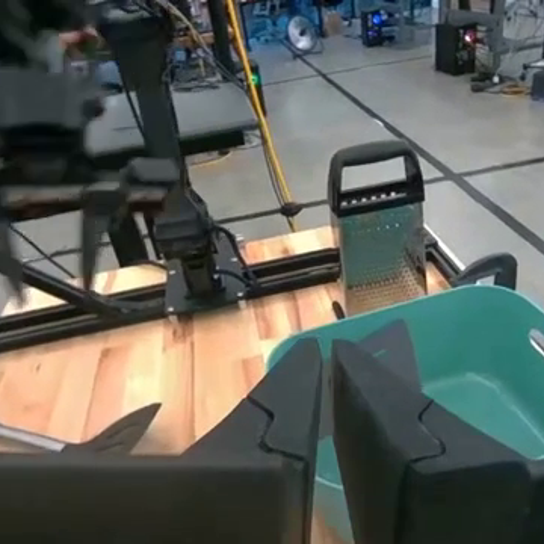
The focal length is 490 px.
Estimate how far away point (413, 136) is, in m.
3.780
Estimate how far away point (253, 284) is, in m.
0.770
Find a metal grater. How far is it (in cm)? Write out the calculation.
Pixel: (380, 227)
Edge pixels: (336, 232), (421, 219)
Size in the image = √((421 - 336)² + (232 - 219)²) = 86 px
Physical size ≈ 10.9 cm
Distance from the camera = focal length × physical size / size in the image = 490 × 10.9 / 86 = 62.1 cm
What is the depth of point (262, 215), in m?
3.000
